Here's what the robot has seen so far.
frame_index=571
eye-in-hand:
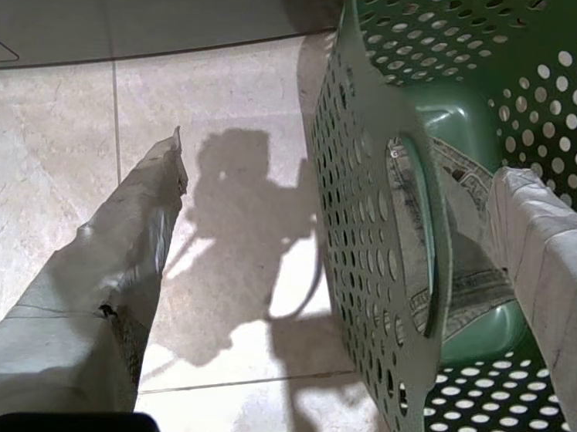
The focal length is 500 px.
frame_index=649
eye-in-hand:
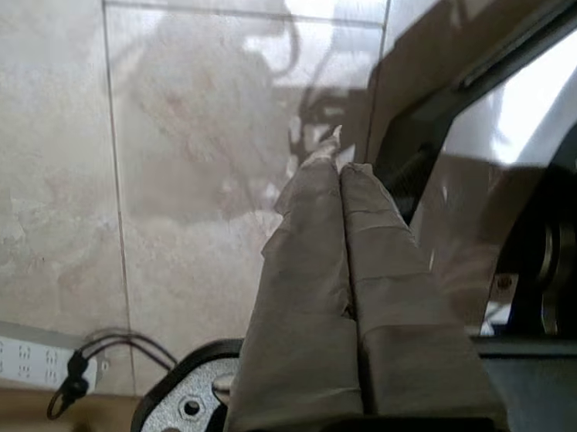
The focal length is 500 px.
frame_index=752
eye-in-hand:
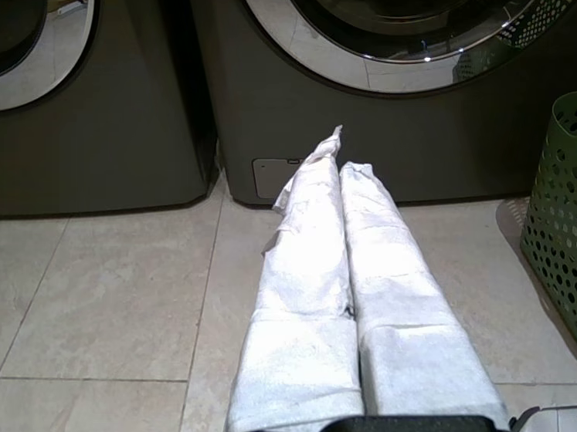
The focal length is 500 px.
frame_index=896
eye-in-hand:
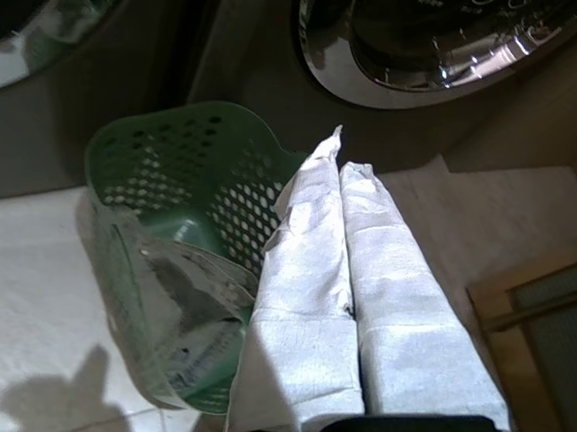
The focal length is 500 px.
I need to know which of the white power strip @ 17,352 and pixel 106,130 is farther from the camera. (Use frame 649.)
the white power strip @ 17,352
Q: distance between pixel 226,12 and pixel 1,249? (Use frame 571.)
368 millimetres
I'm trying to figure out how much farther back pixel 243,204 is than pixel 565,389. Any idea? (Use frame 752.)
294 millimetres
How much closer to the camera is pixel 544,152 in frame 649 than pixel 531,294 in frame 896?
605 millimetres
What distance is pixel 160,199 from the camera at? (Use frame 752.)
1049 millimetres
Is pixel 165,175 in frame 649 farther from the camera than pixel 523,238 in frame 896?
no
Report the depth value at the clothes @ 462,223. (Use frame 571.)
476 millimetres
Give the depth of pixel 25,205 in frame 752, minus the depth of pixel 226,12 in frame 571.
546 millimetres
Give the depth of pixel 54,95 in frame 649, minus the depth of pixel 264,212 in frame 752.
-435 millimetres
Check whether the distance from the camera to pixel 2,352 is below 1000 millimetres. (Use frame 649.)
yes
